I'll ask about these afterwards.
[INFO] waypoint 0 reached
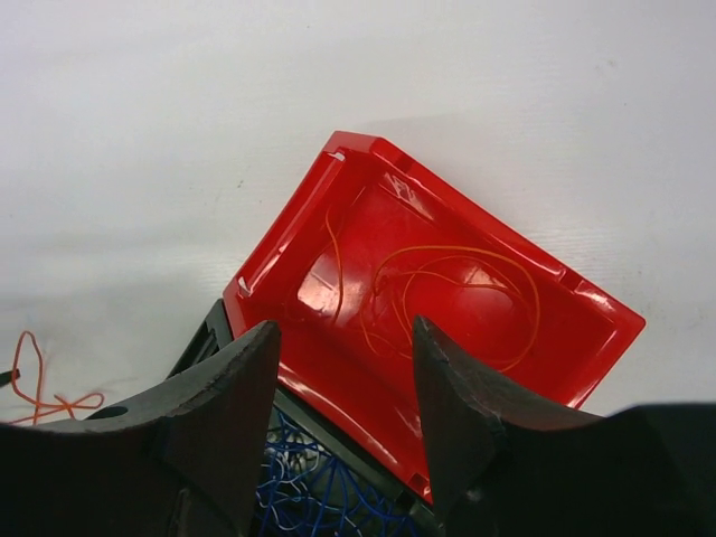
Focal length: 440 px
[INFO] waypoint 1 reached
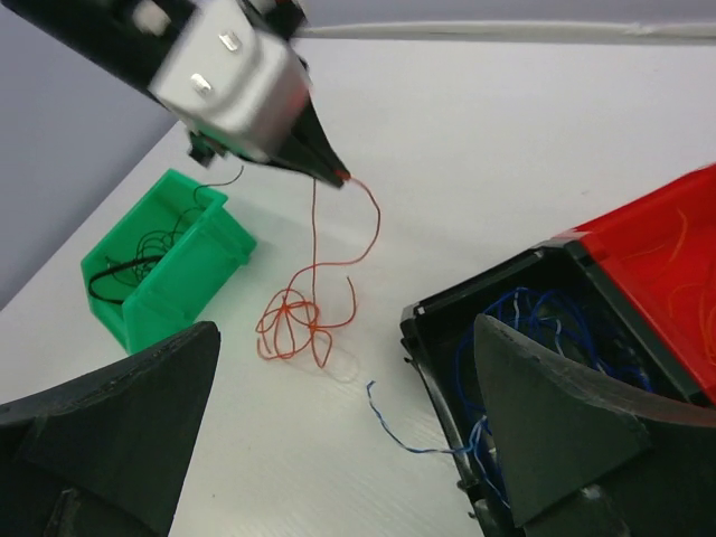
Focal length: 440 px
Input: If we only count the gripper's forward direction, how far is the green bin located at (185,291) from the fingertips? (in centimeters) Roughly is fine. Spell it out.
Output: nineteen centimetres
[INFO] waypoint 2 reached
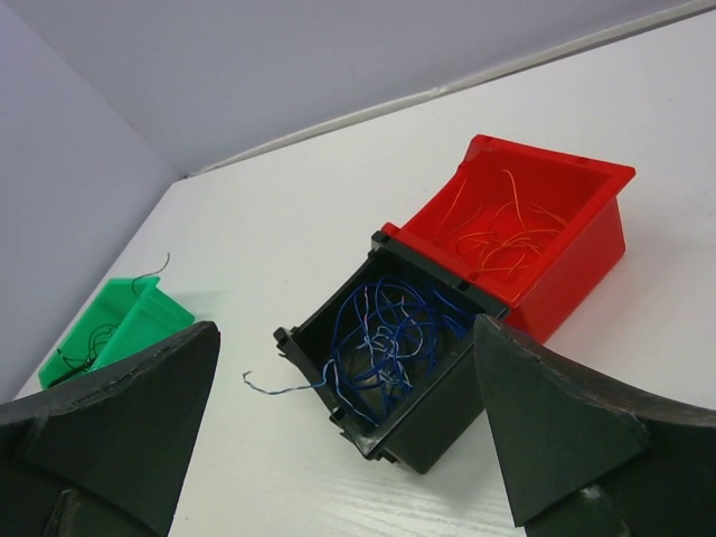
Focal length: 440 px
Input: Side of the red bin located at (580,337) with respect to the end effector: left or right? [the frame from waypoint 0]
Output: right
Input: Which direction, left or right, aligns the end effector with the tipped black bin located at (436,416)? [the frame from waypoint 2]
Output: right
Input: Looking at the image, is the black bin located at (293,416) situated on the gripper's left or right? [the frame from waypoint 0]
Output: left
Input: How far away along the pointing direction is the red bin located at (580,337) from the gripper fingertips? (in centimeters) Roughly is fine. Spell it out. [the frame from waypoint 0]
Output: two centimetres
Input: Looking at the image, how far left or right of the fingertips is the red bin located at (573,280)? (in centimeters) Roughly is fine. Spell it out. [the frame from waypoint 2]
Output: fifteen centimetres to the right
